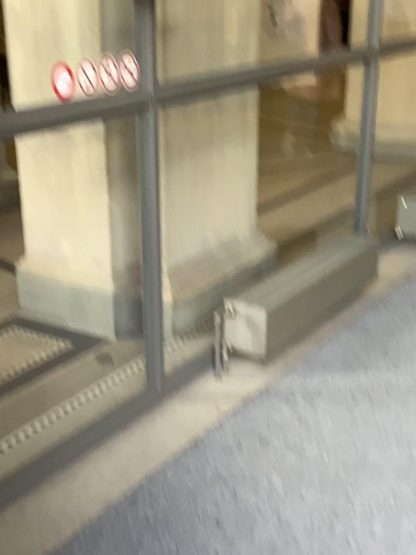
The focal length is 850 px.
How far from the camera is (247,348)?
343 centimetres

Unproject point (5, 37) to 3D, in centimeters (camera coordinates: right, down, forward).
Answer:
(-91, -108, 382)

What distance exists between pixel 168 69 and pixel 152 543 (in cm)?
200

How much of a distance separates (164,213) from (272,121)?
1292 mm

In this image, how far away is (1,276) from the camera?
15.7ft

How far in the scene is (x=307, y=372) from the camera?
3.51 metres

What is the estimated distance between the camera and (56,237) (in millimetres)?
3920

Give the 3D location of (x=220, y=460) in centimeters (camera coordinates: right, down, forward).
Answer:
(4, 62, 284)

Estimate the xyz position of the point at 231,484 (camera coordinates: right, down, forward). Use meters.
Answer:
(0.08, 0.67, 2.70)

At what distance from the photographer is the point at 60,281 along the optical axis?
396 centimetres

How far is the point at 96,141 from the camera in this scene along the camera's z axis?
146 inches

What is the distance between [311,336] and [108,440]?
4.11 feet

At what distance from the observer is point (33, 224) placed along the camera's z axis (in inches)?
156

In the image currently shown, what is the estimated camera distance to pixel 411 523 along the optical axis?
8.21ft

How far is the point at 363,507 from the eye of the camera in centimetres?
258
